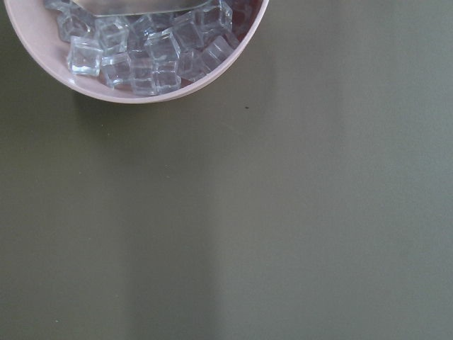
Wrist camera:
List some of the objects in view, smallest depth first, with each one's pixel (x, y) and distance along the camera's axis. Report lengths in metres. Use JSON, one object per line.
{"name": "clear ice cube", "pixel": [214, 18], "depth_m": 0.258}
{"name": "pink bowl", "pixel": [36, 27], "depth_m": 0.259}
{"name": "clear ice cube", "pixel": [219, 49], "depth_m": 0.260}
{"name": "clear ice cube", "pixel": [186, 32], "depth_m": 0.265}
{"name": "clear ice cube", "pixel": [161, 21], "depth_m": 0.266}
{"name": "clear ice cube", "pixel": [143, 26], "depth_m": 0.267}
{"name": "clear ice cube", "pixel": [84, 57], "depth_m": 0.269}
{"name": "clear ice cube", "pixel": [112, 32], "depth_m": 0.270}
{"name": "clear ice cube", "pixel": [162, 47], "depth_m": 0.271}
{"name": "clear ice cube", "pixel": [190, 66], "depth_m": 0.271}
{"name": "clear ice cube", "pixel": [136, 49], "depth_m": 0.276}
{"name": "clear ice cube", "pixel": [69, 25], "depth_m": 0.278}
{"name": "clear ice cube", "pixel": [167, 80], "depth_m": 0.279}
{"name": "clear ice cube", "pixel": [115, 69], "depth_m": 0.281}
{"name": "clear ice cube", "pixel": [143, 83], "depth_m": 0.283}

